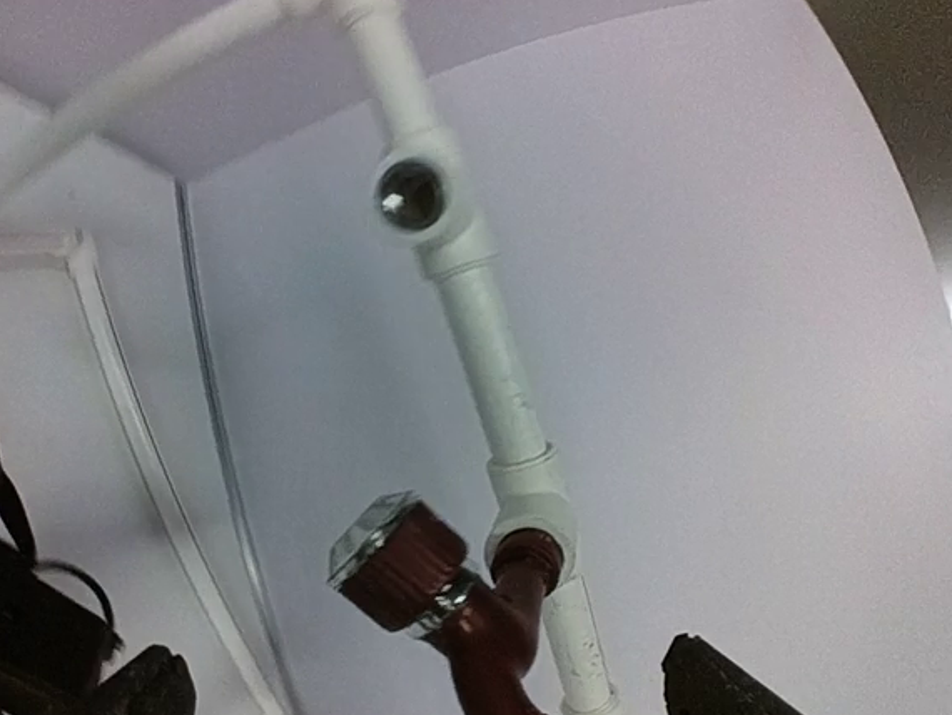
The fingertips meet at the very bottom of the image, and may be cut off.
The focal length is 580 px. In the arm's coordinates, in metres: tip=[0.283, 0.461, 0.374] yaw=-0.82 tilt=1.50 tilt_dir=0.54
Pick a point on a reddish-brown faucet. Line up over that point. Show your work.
Reddish-brown faucet: at (396, 563)
Where the gripper would land: left of the image
Error right in the image ≈ 0.028 m
Error up in the image ≈ 0.048 m
Image right, in the arm's axes = (cos(yaw), sin(yaw)) = (cos(-0.82), sin(-0.82)) = (0.682, -0.731)
Image up, in the arm's axes = (-sin(yaw), cos(yaw)) = (0.731, 0.682)
Move = error right × image right + error up × image up = 0.028 × (0.682, -0.731) + 0.048 × (0.731, 0.682) = (0.054, 0.012) m
Target = tip + move = (0.283, 0.461) + (0.054, 0.012) = (0.337, 0.473) m
Distance to move = √(0.054² + 0.012²) = 0.055 m
Lined up to begin with (within 0.02 m)? 0.055 ≥ 0.02, so no
